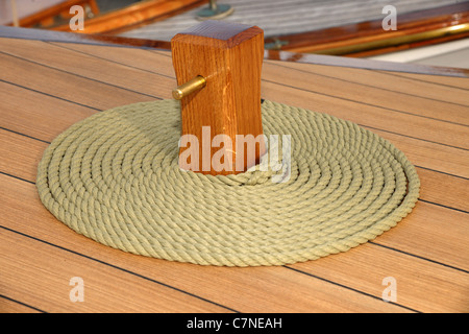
the metal pin on post distance from viewpoint - 134cm
camera depth of the wooden bollard - 138cm
sensor-to-beige rope at (224, 210) distance - 139cm
